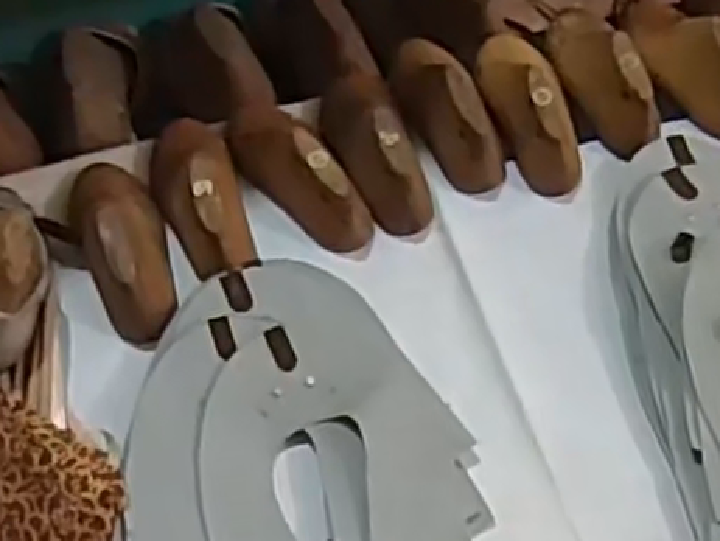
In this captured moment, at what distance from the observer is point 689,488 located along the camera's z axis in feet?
1.80

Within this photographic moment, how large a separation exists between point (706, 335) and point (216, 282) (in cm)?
28.0

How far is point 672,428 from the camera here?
0.56 metres

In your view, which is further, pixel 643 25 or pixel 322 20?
pixel 322 20

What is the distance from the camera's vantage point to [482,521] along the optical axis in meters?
0.55

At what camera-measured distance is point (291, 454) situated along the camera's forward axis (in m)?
0.58

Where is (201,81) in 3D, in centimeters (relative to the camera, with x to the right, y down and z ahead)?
(-12.2, -14.6, 86.2)

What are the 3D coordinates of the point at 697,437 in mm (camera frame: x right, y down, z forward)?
(177, 87, 554)

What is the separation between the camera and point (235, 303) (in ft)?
2.07

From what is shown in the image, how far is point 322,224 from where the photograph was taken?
0.67m

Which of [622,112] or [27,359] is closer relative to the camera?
[27,359]

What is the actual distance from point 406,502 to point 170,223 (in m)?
0.25

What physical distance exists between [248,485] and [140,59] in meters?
0.48

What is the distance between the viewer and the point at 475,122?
0.67 meters

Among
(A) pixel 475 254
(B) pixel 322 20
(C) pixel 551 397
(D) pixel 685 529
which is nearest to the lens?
(D) pixel 685 529

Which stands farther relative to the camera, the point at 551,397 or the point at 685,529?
the point at 551,397

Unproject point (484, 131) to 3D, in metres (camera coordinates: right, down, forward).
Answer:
(0.077, -0.086, 0.671)

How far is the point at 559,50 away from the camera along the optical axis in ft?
2.43

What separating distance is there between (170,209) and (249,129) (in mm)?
72

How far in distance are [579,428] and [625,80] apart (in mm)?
235

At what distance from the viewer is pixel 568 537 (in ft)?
1.79

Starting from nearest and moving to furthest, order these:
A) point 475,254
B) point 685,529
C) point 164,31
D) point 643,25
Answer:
1. point 685,529
2. point 475,254
3. point 643,25
4. point 164,31

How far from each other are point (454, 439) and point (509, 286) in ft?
0.38
